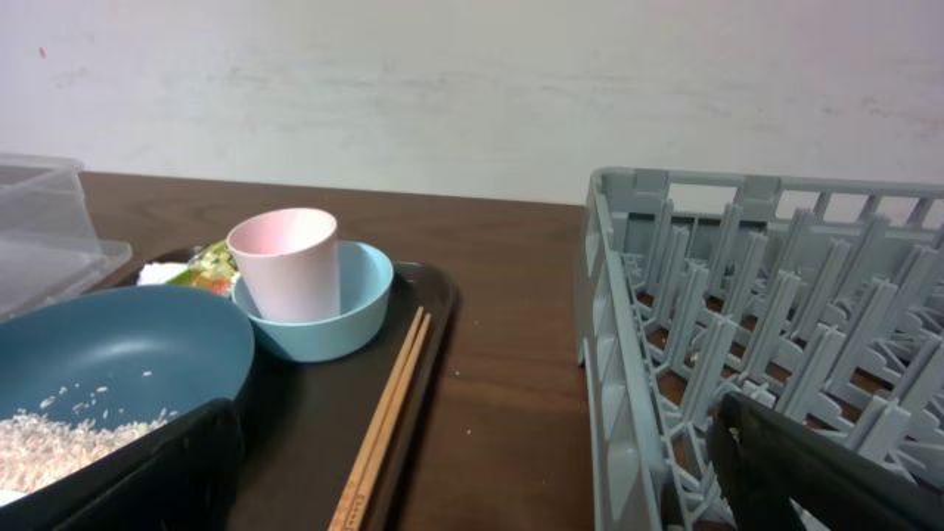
The gripper's remaining advance to be level with the rice @ (47,449) is fourteen centimetres.
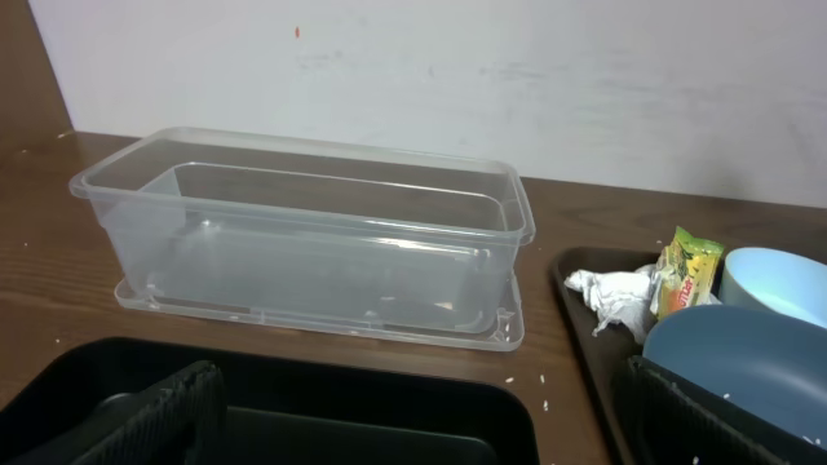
The gripper's remaining advance to be level with the black tray @ (314,412) is eleven centimetres.
